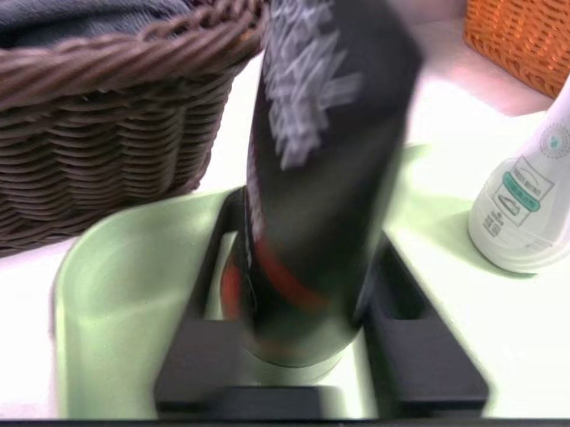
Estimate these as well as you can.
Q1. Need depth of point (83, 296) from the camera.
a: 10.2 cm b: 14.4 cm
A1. b

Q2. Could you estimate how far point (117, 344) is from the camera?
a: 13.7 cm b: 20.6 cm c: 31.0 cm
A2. a

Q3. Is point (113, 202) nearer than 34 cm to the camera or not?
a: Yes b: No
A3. a

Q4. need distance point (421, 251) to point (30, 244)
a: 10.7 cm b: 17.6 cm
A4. b

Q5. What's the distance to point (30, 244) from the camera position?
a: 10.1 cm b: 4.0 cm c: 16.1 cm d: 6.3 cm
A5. c

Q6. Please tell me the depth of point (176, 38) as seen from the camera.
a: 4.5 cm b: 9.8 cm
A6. b

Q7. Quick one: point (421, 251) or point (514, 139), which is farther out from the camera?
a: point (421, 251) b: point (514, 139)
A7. b

